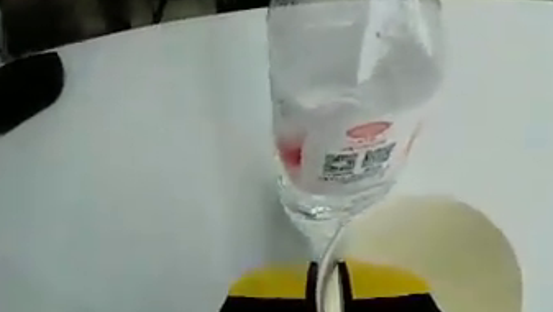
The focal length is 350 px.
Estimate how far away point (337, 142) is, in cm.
10.6
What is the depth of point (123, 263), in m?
0.159
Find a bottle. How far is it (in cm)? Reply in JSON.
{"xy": [355, 25], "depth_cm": 8.6}
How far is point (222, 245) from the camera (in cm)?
17.6
